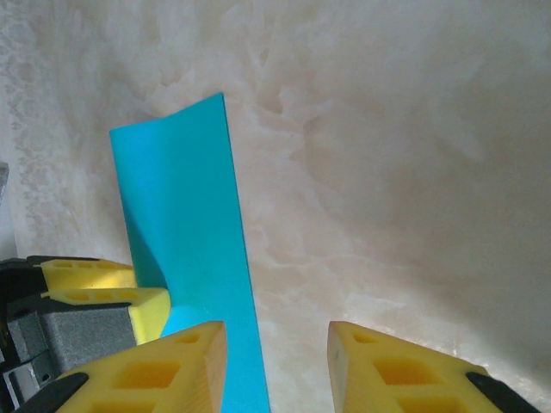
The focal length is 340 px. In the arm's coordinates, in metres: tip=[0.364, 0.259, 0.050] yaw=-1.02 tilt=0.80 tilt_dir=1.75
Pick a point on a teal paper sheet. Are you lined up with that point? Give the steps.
Teal paper sheet: at (173, 159)
Spot straight below the gripper: (352, 294)
Gap right in the image: about -0.108 m
Gap up in the image: about 0.046 m
Image right, in the arm's axes = (cos(yaw), sin(yaw)) = (cos(-1.02), sin(-1.02)) = (0.523, -0.852)
Image up, in the arm's axes = (-sin(yaw), cos(yaw)) = (0.852, 0.523)
Move = gap right * image right + gap up * image up = -0.108 * (0.523, -0.852) + 0.046 * (0.852, 0.523) = (-0.017, 0.116) m
Target = tip + move = (0.364, 0.259) + (-0.017, 0.116) = (0.347, 0.375) m
Distance to move = sqrt((-0.017)^2 + 0.116^2) = 0.117 m
Lined up (within 0.02 m)? 0.117 >= 0.02, so no
